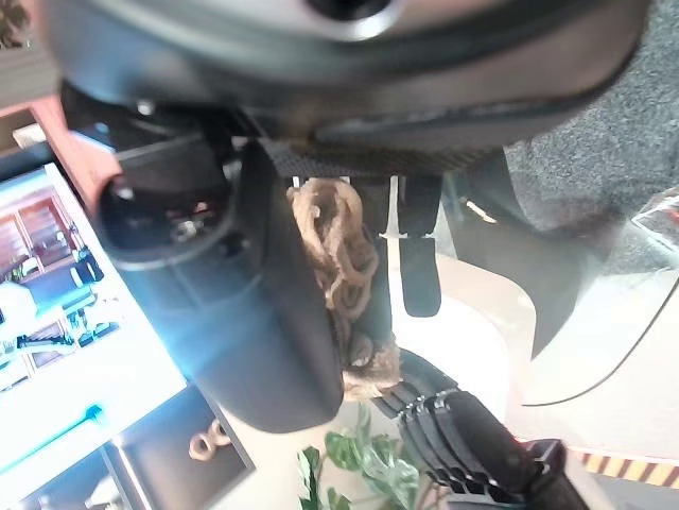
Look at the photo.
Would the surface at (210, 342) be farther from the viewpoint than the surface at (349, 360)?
No.

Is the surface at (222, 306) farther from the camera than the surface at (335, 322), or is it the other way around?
The surface at (335, 322).

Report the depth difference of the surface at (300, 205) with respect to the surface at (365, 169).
2.7 cm.

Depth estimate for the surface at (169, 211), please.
6.4 cm.

